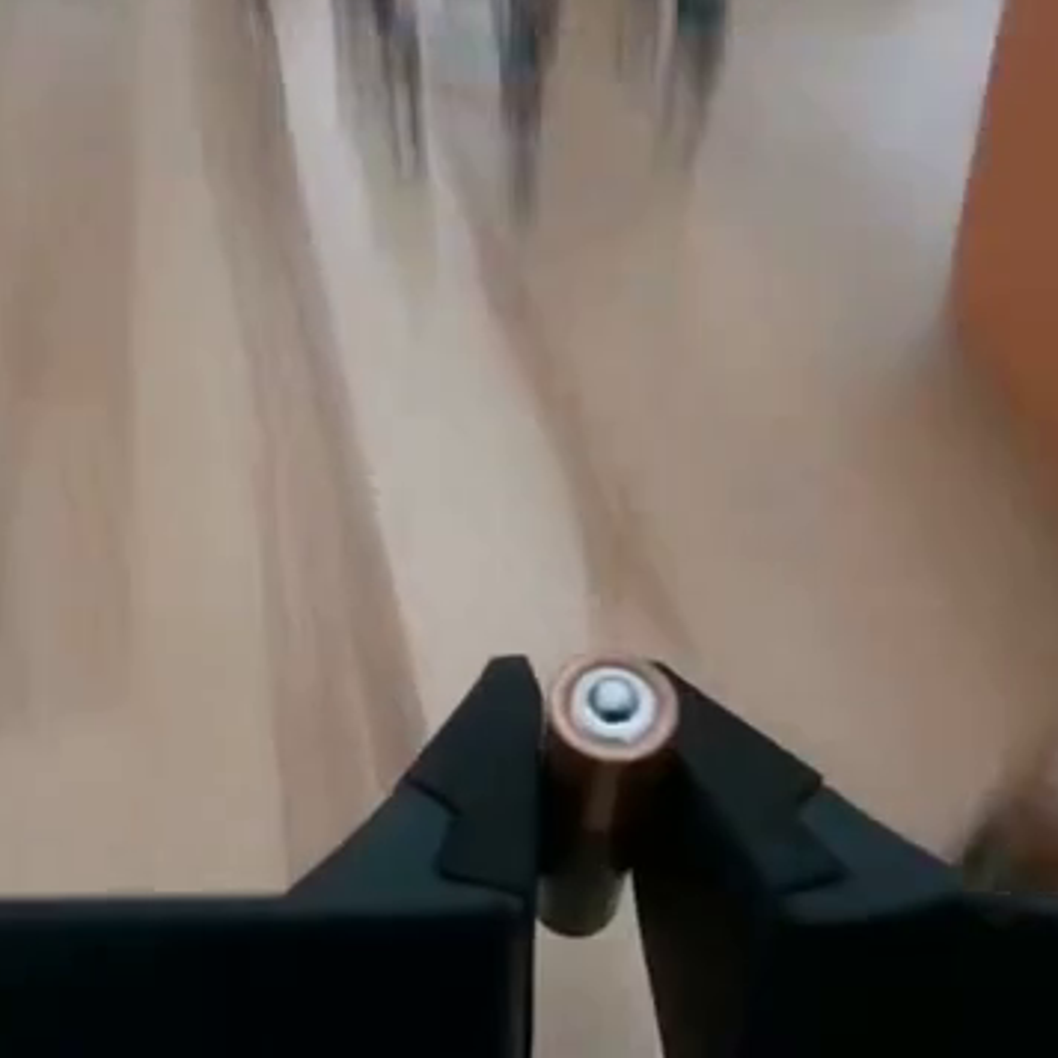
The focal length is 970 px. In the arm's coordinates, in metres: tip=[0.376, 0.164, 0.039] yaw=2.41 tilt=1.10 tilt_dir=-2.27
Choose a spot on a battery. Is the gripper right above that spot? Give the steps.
Battery: at (607, 711)
Going straight down, the gripper lands at: (584, 867)
Offset right in the picture ≈ 0.001 m
Offset up in the picture ≈ -0.015 m (as if seen from straight overhead; perspective puts the point's pixel above the landing spot)
Picture right, in the arm's axes = (cos(yaw), sin(yaw)) = (cos(2.41), sin(2.41)) = (-0.744, 0.668)
Picture up, in the arm's axes = (-sin(yaw), cos(yaw)) = (-0.668, -0.744)
Move = offset right * picture right + offset up * picture up = 0.001 * (-0.744, 0.668) + (-0.015) * (-0.668, -0.744) = (0.009, 0.012) m
Goal = tip + move = (0.376, 0.164) + (0.009, 0.012) = (0.385, 0.176) m
Distance to move = sqrt(0.009^2 + 0.012^2) = 0.015 m
Lined up (within 0.02 m)? 0.015 < 0.02, so yes
